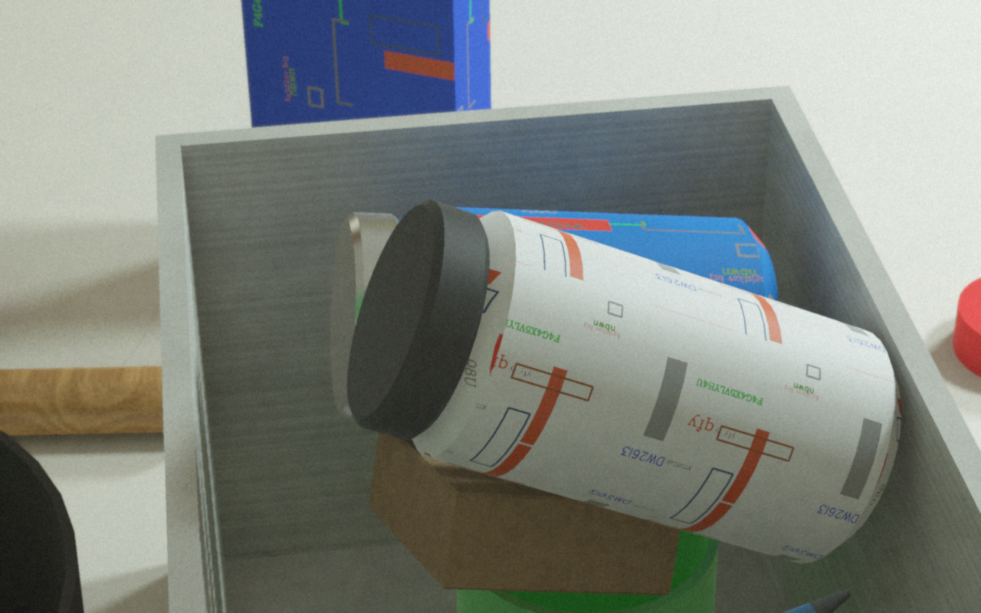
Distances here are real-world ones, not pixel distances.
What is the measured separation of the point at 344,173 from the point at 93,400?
0.595 ft

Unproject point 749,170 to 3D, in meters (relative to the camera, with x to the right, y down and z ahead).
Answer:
(0.083, -0.044, 0.708)

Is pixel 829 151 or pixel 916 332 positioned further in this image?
pixel 829 151

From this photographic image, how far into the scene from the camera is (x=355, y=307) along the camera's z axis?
1.993ft

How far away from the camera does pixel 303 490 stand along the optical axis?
0.756 m

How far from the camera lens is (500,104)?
104.0cm

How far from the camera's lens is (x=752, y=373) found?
0.556 m

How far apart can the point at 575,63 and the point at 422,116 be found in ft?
1.293

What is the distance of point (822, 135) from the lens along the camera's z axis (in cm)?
101.3

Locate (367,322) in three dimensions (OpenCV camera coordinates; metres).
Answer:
(-0.032, 0.004, 0.573)

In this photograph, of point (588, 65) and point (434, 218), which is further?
point (588, 65)

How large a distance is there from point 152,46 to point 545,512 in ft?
1.847

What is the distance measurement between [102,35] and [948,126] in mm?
417

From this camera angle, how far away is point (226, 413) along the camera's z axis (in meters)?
0.733

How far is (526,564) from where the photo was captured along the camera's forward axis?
1.949 feet

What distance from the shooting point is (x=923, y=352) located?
0.581m

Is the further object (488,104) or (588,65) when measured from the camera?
(588,65)
